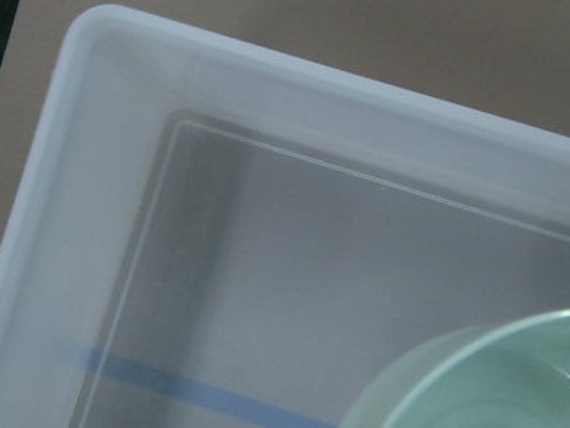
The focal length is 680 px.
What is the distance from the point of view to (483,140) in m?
0.226

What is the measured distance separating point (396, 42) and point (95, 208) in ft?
0.506

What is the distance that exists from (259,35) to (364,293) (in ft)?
0.421

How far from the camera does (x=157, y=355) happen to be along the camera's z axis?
308 millimetres

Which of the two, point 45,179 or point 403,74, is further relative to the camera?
point 403,74

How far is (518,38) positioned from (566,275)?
10.9cm

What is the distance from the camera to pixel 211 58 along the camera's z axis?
0.224m

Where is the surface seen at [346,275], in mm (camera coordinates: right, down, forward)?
(28, 28, 306)

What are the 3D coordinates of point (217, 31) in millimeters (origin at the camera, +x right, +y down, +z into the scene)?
(-32, -86, 316)

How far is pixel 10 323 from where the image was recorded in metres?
0.224

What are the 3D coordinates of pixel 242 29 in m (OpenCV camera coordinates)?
(-0.020, -0.086, 0.315)

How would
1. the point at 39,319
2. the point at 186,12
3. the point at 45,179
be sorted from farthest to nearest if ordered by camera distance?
the point at 186,12 > the point at 39,319 > the point at 45,179

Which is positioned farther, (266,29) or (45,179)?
(266,29)

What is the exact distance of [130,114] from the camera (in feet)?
0.895

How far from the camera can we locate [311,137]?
30.4 cm

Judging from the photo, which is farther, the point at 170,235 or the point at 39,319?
the point at 170,235

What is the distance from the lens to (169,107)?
309mm

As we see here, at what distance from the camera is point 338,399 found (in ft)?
0.997

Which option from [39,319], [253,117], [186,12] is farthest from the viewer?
[186,12]

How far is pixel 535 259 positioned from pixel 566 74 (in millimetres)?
85

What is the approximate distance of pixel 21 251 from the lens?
0.216 m

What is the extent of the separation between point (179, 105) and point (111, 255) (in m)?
0.075
